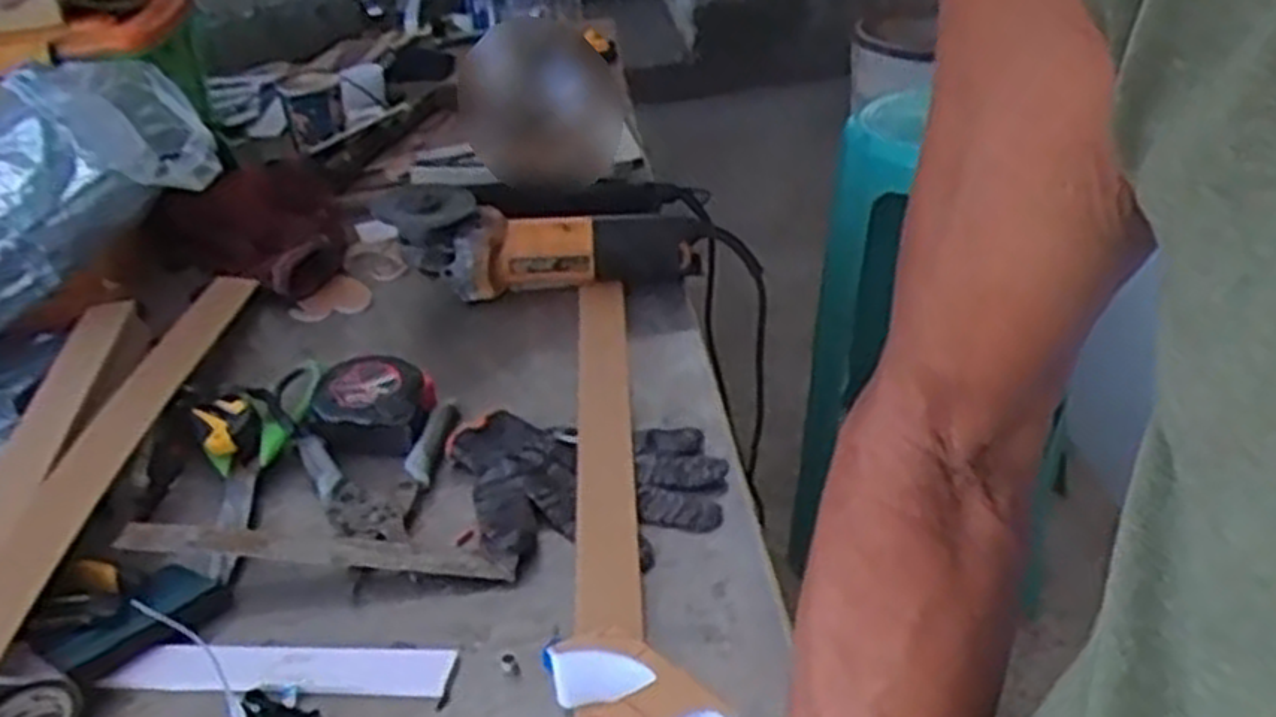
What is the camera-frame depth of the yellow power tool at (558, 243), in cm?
101.6
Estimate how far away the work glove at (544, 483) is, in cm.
75.5
